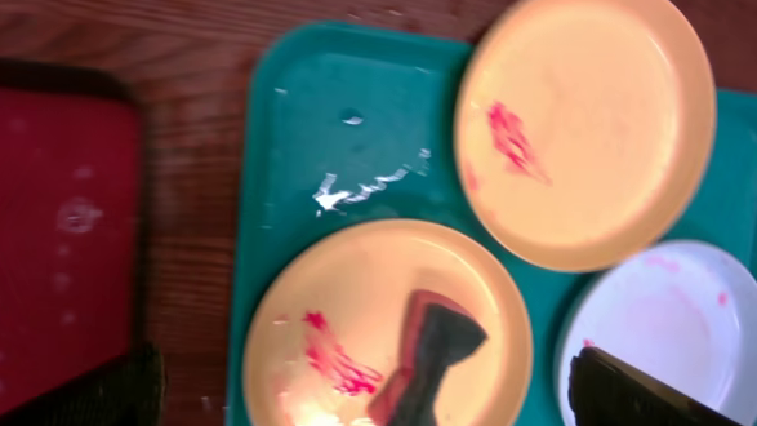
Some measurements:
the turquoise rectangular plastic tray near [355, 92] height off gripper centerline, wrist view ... up by 26 mm
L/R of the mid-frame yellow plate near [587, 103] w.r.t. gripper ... right
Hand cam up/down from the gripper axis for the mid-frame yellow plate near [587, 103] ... up
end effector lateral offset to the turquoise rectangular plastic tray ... left by 8 mm
